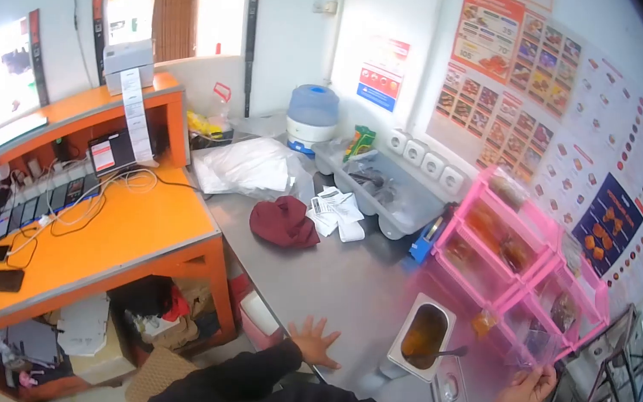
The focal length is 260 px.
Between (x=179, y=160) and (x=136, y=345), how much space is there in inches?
37.16

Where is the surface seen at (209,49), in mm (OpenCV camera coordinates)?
(-1024, -1490, 2077)

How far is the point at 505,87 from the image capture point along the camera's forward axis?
0.61 metres

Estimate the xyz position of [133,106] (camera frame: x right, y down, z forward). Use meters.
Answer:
(-0.572, -0.308, 0.631)

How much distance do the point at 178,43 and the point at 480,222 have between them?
108.06 inches

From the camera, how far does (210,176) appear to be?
2.838 feet

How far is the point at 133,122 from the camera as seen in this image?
0.66 m

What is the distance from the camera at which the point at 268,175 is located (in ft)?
2.94

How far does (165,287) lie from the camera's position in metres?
1.08

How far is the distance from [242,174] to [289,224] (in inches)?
8.71

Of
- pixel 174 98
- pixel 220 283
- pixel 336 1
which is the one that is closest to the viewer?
pixel 174 98

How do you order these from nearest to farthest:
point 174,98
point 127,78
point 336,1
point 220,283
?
point 127,78, point 174,98, point 220,283, point 336,1

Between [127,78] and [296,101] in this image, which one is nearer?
[127,78]

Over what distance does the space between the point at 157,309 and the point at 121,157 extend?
2.518 ft

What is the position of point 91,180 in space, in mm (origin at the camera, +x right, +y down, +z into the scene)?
(-884, -97, 737)

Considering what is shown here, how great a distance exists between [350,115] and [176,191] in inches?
32.47

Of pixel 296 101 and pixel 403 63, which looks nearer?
pixel 403 63

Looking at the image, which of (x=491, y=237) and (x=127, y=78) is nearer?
(x=127, y=78)

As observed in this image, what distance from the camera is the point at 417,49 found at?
79.3cm

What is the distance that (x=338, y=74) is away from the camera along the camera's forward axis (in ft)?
3.79

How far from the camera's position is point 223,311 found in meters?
1.00

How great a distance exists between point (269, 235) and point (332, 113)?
681mm

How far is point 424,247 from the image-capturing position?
79.3cm
